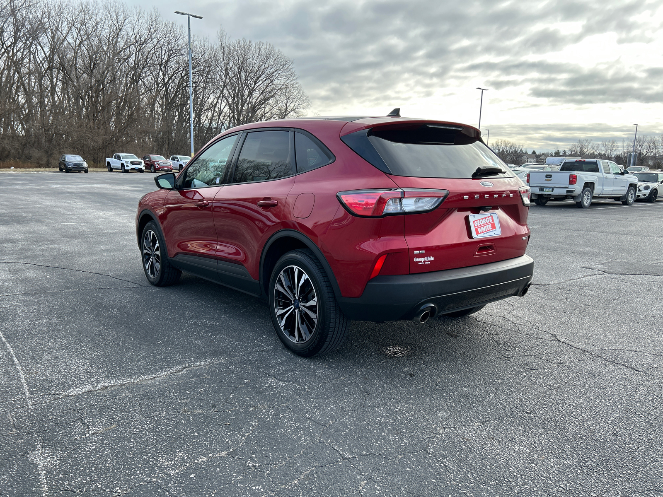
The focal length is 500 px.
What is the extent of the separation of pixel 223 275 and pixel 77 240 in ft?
18.3

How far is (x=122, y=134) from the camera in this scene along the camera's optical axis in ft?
187

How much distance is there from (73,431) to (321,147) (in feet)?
7.88

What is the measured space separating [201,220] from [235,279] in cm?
82

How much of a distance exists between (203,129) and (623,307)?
64.1 m

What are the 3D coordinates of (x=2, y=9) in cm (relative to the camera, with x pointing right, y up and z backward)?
(-3212, 2331, -4853)

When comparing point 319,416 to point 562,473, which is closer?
point 562,473

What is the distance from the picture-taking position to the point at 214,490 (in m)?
2.25

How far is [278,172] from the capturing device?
4.00 m

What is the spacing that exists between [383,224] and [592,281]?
4.45 meters

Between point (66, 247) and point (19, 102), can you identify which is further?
point (19, 102)

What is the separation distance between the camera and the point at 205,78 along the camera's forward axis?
60156 millimetres

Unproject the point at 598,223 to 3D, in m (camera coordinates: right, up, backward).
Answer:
(7.06, 0.66, -13.15)

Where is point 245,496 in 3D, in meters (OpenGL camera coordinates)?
(-0.38, -1.10, -2.21)

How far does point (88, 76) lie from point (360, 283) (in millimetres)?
59883

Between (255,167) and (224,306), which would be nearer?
(255,167)

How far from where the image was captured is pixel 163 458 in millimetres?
2486

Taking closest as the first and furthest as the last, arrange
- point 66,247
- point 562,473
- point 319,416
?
point 562,473
point 319,416
point 66,247

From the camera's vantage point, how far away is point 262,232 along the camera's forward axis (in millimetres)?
3977

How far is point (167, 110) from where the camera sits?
62344 mm

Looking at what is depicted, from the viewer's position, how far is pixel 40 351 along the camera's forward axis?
150 inches

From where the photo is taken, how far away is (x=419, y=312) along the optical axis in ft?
10.6

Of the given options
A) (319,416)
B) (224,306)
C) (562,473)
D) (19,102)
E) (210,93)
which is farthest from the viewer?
(210,93)
